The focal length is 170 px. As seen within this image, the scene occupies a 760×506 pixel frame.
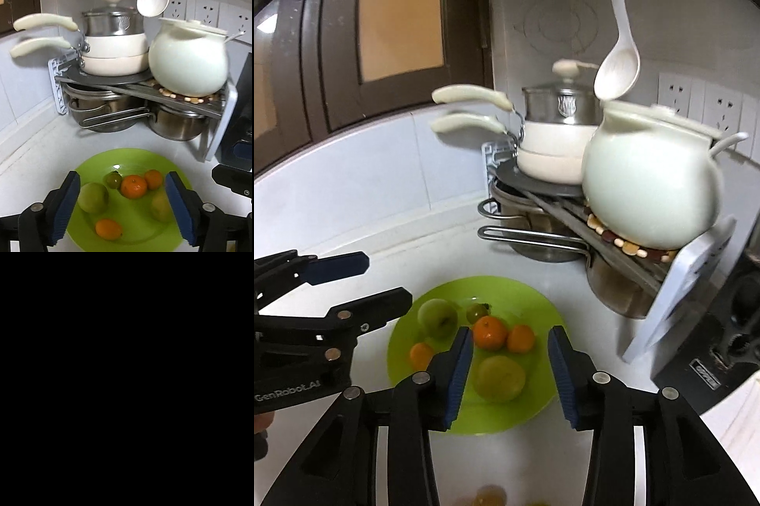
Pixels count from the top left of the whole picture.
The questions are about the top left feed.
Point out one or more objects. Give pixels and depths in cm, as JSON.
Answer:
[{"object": "yellow-green fruit", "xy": [159, 210], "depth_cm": 21.6}, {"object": "white kettle", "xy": [188, 64], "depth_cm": 23.9}, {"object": "green apple", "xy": [93, 197], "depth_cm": 22.7}, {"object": "corner rack", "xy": [219, 120], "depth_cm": 26.7}, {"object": "lime green plate", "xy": [96, 167], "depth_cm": 31.1}, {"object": "small dark green fruit", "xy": [113, 180], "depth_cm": 27.4}]

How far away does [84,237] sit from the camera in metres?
0.202

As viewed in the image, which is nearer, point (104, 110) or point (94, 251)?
point (94, 251)

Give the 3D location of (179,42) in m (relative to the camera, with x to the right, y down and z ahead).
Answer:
(0.082, -0.129, 0.231)

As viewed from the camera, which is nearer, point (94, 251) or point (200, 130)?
point (94, 251)

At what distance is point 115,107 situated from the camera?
1.184 ft

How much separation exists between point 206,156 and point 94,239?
10.02 inches

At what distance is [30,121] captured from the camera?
14.85 inches

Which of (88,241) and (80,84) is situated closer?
(88,241)

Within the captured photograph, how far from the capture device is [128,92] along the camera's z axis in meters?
0.315

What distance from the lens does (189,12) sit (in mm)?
346

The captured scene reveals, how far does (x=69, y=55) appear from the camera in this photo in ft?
1.310

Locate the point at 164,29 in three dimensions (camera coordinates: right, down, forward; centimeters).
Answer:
(6.4, -16.0, 24.7)

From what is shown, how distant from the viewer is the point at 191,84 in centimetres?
26.0

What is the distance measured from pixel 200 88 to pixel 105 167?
0.733 ft

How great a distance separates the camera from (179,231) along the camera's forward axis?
0.686 feet

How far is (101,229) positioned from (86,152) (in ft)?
0.616

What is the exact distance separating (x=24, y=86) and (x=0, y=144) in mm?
148
